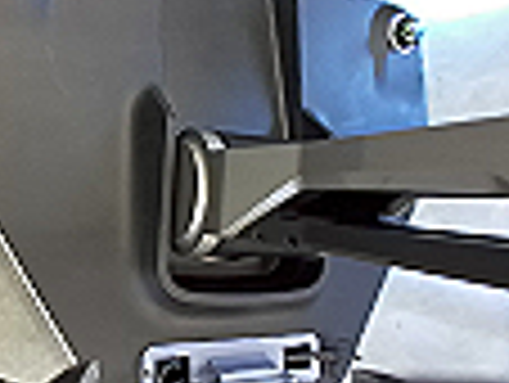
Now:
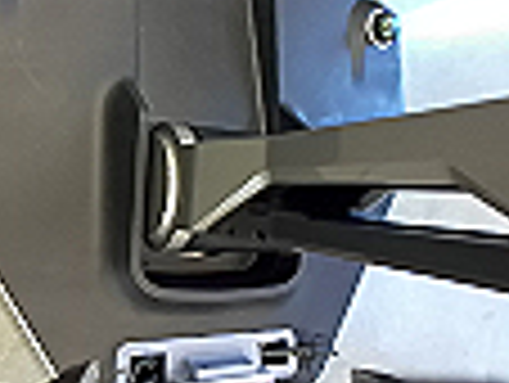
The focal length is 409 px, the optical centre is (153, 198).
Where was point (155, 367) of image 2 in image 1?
[180, 371]
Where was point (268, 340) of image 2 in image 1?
[291, 344]
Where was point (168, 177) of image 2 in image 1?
[196, 182]
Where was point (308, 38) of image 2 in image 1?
[331, 43]
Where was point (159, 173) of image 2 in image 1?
[187, 178]
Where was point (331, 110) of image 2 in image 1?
[353, 115]
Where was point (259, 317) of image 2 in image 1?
[282, 322]
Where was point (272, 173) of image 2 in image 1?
[305, 178]
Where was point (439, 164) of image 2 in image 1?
[481, 173]
